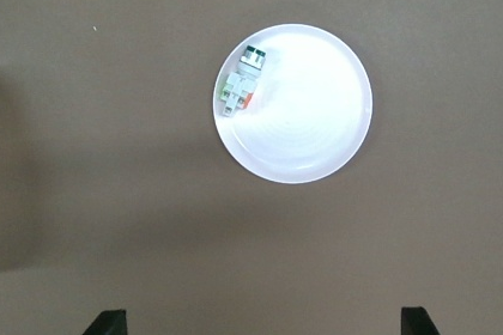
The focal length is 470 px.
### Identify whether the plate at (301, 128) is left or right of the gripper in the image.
To line up with the plate at (301, 128), the gripper must shift right.

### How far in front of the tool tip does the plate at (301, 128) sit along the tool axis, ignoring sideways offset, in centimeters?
Along the tool axis, the plate at (301, 128) sits beyond the tool tip by 39.7 centimeters.

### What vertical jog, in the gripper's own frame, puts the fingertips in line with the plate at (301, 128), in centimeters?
The up/down move of the end effector in its own frame that lines it up with the plate at (301, 128) is 3.8 centimeters up.

